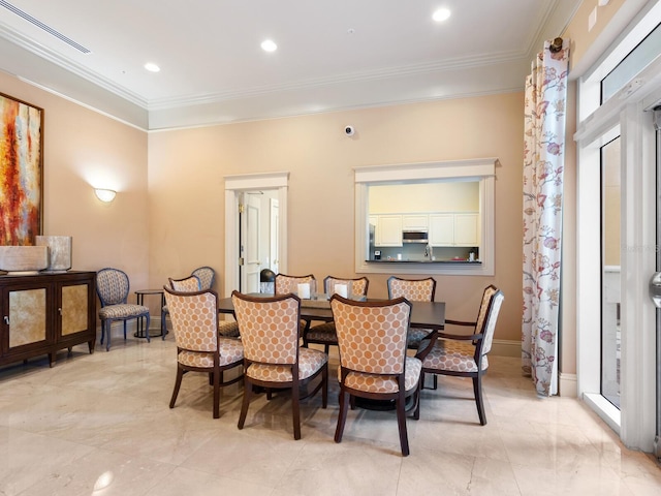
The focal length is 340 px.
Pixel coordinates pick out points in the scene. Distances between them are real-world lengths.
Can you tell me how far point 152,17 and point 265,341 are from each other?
3.27 metres

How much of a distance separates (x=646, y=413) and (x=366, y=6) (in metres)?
3.72

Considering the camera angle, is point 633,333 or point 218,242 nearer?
point 633,333

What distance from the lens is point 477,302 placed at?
3969 millimetres

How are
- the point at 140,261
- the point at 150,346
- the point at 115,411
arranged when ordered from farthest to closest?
1. the point at 140,261
2. the point at 150,346
3. the point at 115,411

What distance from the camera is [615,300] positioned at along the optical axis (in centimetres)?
266

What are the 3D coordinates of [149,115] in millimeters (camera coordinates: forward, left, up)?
(5207, 2812, 2059)

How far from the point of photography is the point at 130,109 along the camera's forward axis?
4.93 m

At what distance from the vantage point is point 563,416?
2453mm

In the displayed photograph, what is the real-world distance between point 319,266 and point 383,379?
2581 millimetres

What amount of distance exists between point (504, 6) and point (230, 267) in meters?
4.32

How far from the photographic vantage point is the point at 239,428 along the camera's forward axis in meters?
2.28

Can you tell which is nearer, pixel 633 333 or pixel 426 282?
pixel 633 333

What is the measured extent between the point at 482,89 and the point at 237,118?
3.25 metres

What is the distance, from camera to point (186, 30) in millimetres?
3416

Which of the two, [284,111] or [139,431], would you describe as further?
[284,111]

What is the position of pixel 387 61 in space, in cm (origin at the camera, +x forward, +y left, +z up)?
(398, -68, 221)

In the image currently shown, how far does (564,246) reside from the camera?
9.21 ft

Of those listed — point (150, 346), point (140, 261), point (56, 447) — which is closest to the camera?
point (56, 447)

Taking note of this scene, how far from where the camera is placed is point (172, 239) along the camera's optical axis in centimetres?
515

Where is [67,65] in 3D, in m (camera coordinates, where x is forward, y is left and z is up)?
(4.03, 3.16, 2.19)

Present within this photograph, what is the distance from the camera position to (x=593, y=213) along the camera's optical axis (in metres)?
2.74

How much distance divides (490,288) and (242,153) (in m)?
3.74
